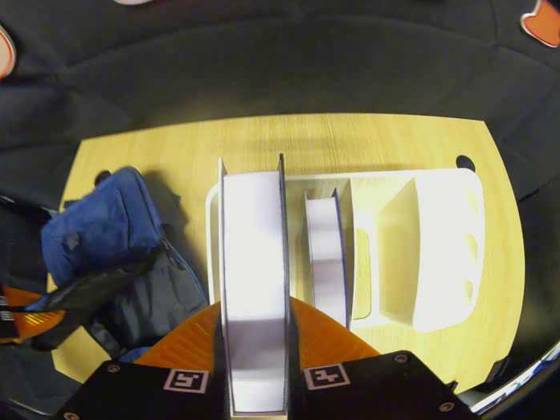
Can you tell if the bookshelf at pixel (436, 252) is closer to the camera than the schoolbag at pixel (107, 236)? Answer in JSON.
Answer:
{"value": true}
Can you tell if point (146, 373) is closer to the camera than point (321, 112)? Answer in JSON.
Answer:
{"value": true}
Can you tell if point (153, 128) is closer to the camera than point (259, 265)? Answer in JSON.
Answer:
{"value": false}
Can you tell if point (215, 55) is closer to the camera than point (112, 136)? Answer in JSON.
Answer:
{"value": true}
what depth is point (396, 94) at
[cm] Answer in JSON.
Answer:
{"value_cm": 41.4}
